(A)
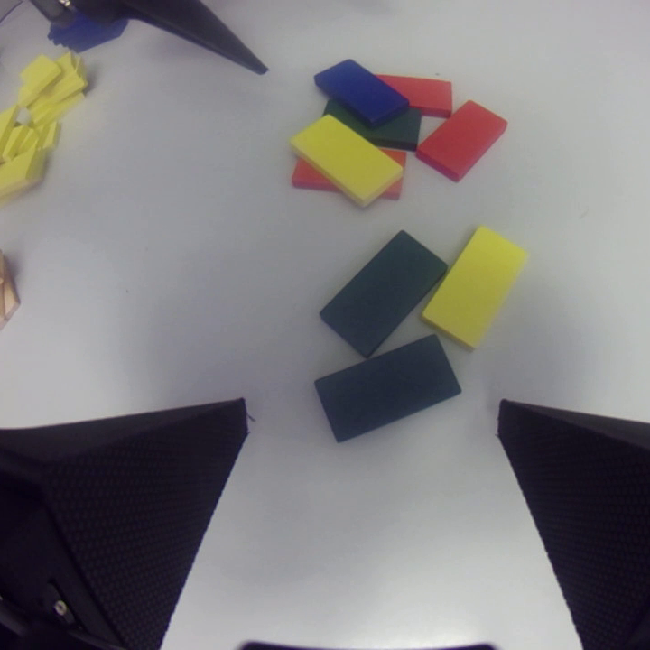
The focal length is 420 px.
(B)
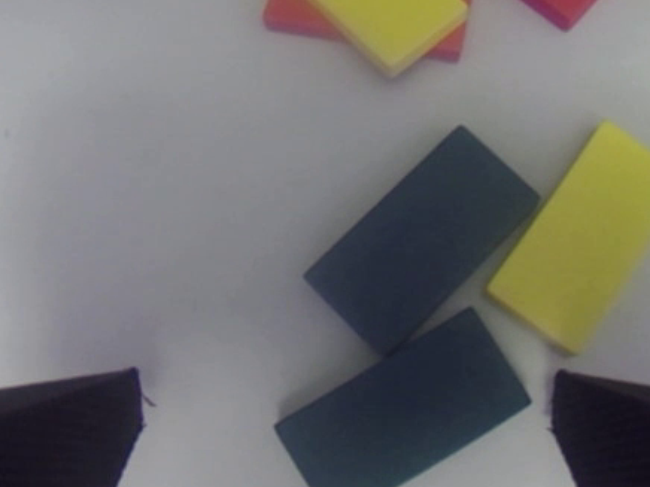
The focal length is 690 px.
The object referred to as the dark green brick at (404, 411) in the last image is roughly 42 millimeters long.
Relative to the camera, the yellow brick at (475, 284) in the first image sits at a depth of 137 millimeters.
